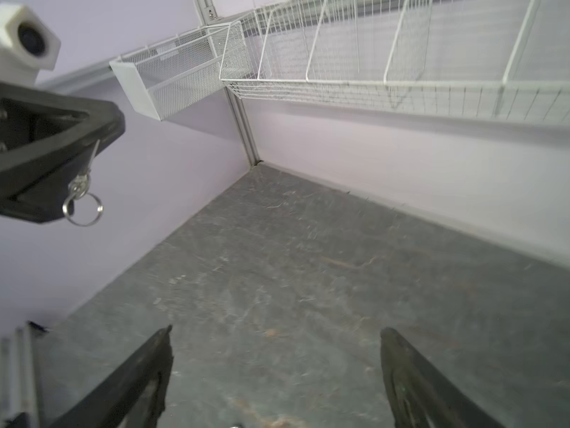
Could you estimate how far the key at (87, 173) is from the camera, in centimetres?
Its depth is about 15.3cm.
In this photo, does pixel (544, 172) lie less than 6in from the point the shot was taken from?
no
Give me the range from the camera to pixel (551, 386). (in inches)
It's 12.1in away.
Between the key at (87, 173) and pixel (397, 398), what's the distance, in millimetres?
My estimate is 201mm.
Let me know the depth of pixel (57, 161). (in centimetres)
It's about 14.1cm away.
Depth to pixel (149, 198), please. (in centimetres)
Depth: 65.9cm.
